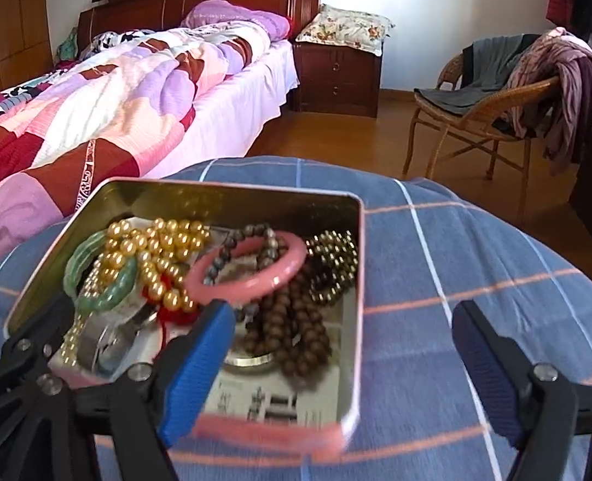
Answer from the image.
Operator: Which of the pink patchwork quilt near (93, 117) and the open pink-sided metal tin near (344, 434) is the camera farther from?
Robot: The pink patchwork quilt
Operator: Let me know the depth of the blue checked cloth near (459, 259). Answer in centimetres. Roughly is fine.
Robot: Approximately 22 cm
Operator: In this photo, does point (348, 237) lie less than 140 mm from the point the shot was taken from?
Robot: Nope
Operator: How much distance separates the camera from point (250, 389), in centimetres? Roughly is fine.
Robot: Approximately 16 cm
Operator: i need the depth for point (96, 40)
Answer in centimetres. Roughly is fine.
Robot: Approximately 170 cm
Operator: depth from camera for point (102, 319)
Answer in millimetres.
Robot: Approximately 167 mm
